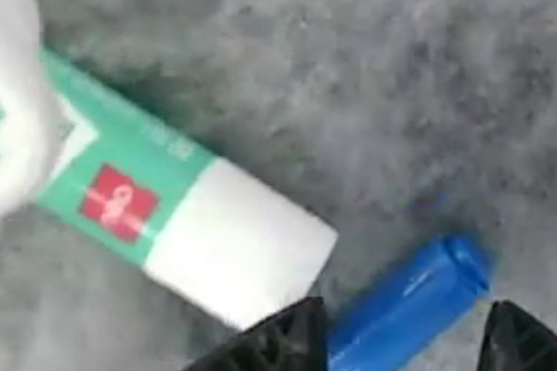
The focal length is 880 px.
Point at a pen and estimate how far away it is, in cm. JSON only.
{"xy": [415, 299], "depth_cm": 12.7}
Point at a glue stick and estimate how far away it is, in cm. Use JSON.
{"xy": [161, 209], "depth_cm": 12.4}
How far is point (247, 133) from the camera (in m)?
0.136
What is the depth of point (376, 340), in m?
0.129
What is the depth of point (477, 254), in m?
0.130
